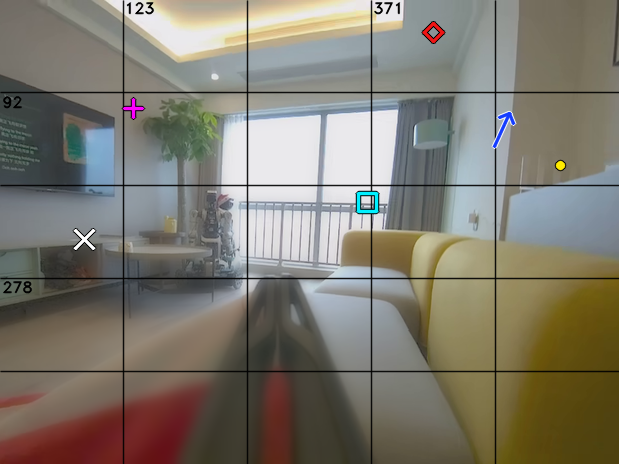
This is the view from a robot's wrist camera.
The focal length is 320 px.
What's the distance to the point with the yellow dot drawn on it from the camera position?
5.1 feet
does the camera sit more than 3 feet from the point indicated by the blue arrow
yes
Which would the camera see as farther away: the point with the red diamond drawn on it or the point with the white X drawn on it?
the point with the red diamond drawn on it
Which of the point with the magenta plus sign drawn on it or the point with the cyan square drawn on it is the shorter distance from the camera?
the point with the magenta plus sign drawn on it
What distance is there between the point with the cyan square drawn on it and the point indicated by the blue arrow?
6.9 feet
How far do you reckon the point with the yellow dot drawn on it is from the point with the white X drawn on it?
10.2 feet
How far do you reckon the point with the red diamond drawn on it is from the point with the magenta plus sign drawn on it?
9.4 feet
